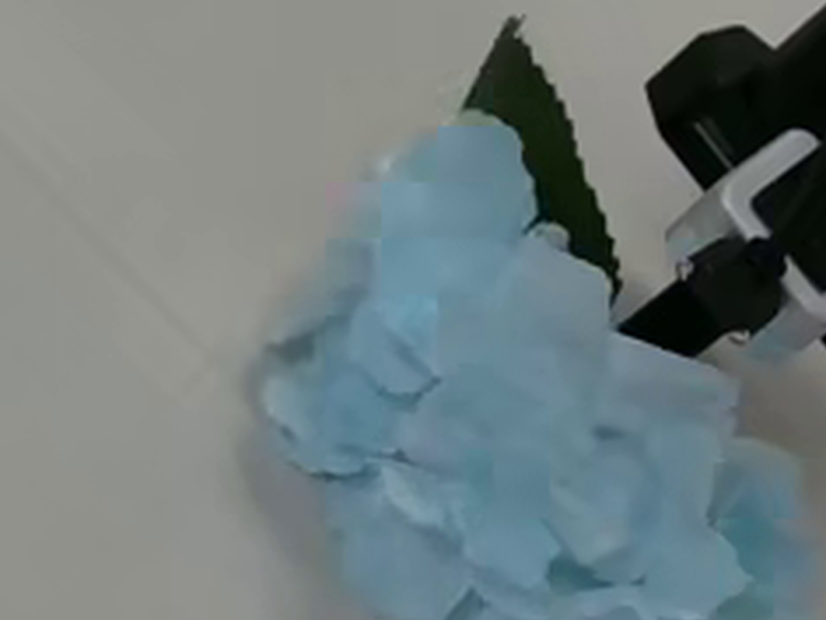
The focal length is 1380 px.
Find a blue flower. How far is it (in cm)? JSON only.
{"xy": [481, 432], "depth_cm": 33.0}
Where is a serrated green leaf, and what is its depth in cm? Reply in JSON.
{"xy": [509, 82], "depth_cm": 36.4}
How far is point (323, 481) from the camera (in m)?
0.367
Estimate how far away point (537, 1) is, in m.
0.510
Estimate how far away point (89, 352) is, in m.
0.358
